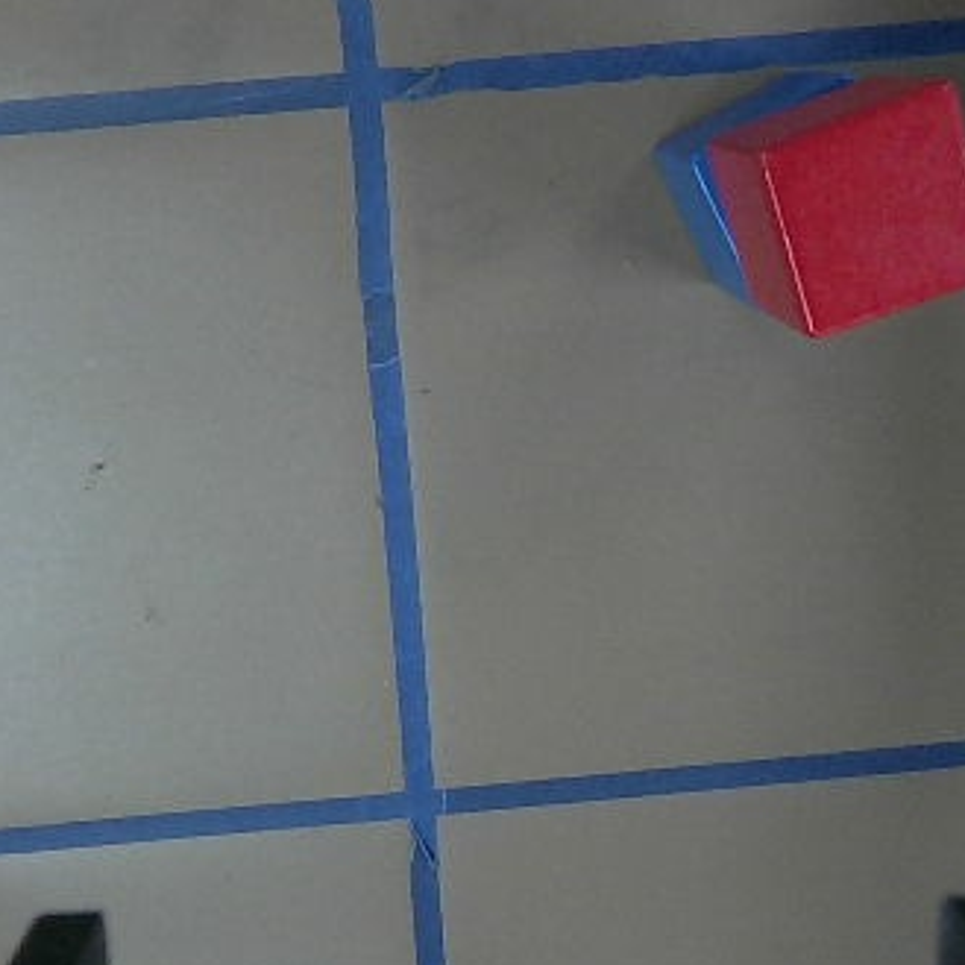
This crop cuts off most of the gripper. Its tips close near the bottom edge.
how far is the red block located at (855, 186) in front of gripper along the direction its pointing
16.9 cm.

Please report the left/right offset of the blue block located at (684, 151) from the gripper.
Right by 6.3 cm.

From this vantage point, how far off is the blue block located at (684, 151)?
38.1 cm.

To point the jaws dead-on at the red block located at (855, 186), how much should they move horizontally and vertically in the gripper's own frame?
Right by 9.0 cm, up by 9.9 cm.

